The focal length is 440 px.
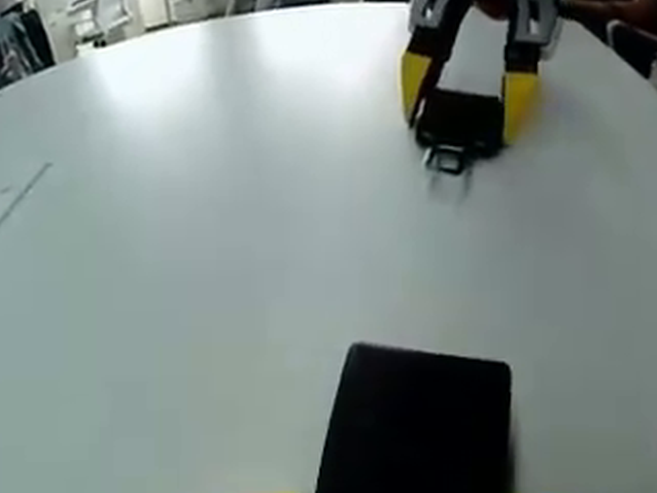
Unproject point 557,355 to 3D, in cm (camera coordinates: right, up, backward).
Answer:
(9.2, -4.4, -15.6)

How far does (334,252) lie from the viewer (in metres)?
0.215

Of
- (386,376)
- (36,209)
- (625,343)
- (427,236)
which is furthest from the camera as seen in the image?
(36,209)

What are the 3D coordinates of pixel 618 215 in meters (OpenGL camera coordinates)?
(0.166, 0.022, -0.212)

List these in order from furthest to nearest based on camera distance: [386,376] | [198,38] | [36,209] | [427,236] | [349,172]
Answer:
[198,38], [36,209], [349,172], [427,236], [386,376]

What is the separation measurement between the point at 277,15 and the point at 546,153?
0.537m

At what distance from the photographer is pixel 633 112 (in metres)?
0.310

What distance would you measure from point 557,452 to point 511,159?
189 mm

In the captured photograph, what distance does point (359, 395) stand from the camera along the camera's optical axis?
0.108m

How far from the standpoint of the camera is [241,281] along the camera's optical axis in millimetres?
209

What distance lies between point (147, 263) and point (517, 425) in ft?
0.660

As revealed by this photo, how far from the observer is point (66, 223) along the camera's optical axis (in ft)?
0.905

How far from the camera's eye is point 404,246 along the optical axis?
21.2cm

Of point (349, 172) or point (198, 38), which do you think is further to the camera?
point (198, 38)

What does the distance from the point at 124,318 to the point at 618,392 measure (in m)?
0.229

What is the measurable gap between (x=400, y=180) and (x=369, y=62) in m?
0.214

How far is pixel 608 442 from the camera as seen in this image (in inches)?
4.92

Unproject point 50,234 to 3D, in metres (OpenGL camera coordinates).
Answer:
(-0.203, 0.014, -0.271)

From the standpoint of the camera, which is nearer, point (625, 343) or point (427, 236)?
point (625, 343)

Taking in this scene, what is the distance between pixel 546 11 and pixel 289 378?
266 mm

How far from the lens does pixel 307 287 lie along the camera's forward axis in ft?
0.658

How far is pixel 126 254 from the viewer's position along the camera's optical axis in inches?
9.39

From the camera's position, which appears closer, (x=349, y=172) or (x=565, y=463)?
(x=565, y=463)
